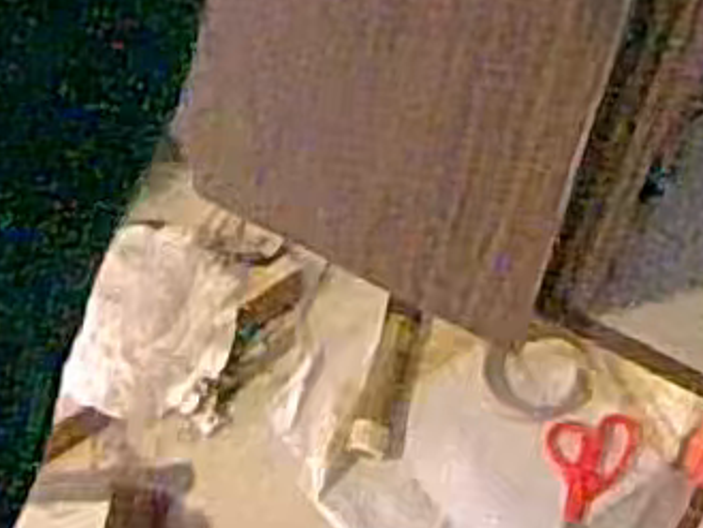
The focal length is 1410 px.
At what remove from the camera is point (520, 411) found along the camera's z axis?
1196 mm

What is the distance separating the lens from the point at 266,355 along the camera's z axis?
1216mm

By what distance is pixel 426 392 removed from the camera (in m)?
1.204

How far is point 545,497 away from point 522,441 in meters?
0.051

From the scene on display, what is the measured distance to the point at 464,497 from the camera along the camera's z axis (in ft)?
3.842

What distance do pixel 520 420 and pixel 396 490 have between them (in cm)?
12.1

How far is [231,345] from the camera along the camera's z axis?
1216 millimetres

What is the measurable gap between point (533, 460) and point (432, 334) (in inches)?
5.33

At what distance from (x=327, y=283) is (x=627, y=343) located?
0.666 meters

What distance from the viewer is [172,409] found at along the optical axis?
3.910ft

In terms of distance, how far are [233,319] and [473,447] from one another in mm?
233

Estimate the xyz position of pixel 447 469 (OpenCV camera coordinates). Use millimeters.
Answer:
(80, 172, 1180)

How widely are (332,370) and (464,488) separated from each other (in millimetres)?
150

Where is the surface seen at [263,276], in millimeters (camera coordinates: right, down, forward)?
(-77, 12, 1237)

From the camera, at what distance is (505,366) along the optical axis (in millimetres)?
1197

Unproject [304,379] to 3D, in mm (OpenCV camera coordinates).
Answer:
(-41, 100, 1210)

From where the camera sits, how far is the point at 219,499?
3.860ft

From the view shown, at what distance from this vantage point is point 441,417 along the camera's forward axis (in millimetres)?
1196
